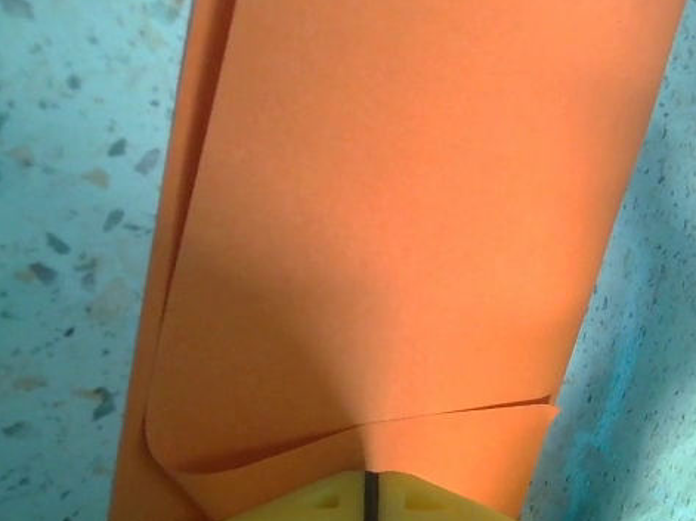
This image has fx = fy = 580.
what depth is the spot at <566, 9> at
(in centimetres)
10.3 centimetres
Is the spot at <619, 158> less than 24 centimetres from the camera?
yes
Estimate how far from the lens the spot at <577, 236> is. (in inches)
4.8 inches
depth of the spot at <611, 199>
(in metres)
0.128 metres
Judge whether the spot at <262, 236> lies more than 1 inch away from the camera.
yes
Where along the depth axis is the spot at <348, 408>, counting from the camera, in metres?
0.088 metres
